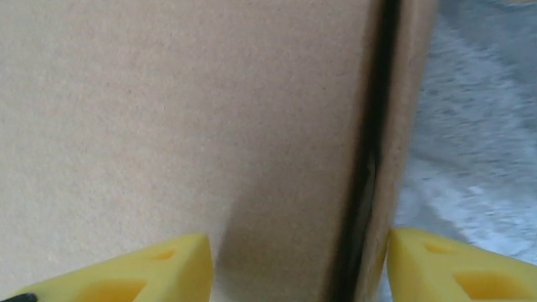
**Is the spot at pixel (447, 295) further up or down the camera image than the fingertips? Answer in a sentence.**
In the camera image, the spot at pixel (447, 295) appears further down.

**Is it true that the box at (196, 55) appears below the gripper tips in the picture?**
No.

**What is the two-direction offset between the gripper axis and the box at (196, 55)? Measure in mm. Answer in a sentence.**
The in-plane displacement from the gripper axis to the box at (196, 55) amounts to 29 millimeters to the left and 34 millimeters up.

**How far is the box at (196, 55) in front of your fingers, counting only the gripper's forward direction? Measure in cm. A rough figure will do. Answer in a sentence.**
The box at (196, 55) lies ahead of the gripper tips, along the gripper axis, by 4 centimeters.

